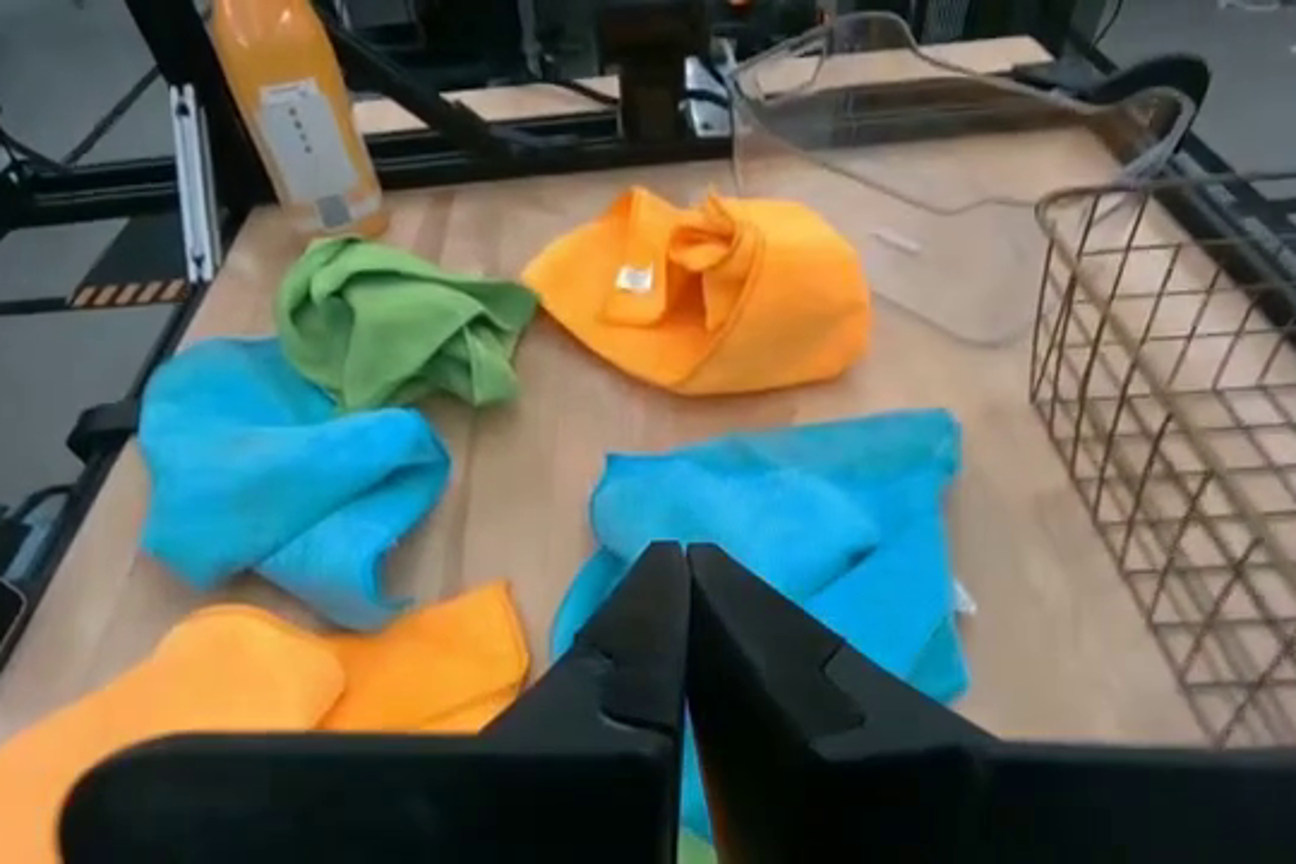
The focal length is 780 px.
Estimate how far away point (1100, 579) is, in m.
0.364
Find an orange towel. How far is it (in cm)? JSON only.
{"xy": [711, 291], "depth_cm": 45.3}
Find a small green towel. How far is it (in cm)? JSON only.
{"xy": [402, 332], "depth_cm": 44.4}
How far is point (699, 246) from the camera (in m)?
0.453
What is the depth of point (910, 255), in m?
0.539
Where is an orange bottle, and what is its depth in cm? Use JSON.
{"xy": [272, 46], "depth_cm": 51.2}
